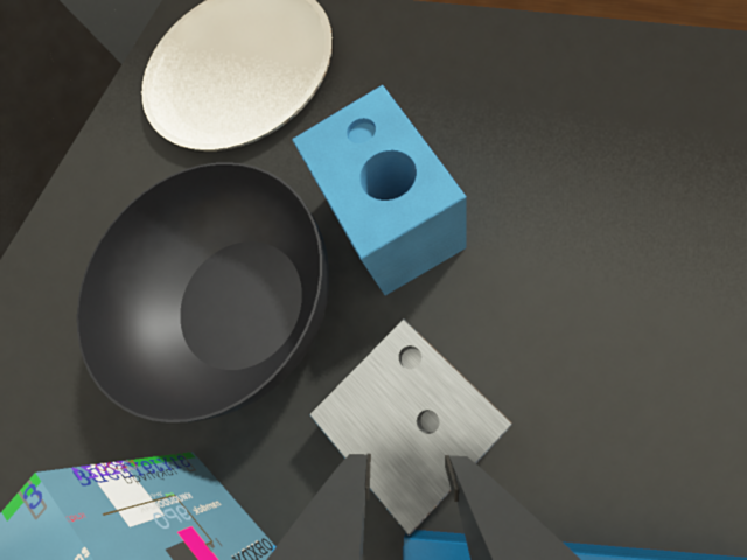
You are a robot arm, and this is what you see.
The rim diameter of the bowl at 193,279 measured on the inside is 12.3 cm.
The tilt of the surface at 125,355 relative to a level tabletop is 64 deg.
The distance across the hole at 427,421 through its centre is 0.9 cm.
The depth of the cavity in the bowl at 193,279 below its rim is 4.2 cm.
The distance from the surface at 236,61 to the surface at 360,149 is 17.0 cm.
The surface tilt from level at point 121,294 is 65 deg.
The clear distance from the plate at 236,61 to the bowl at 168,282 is 4.2 cm.
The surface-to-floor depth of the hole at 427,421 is 1.8 cm.
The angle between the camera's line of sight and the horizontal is 68 deg.
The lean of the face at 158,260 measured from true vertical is 40 deg.
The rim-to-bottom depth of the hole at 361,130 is 0.3 cm.
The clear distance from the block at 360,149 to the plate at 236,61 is 5.6 cm.
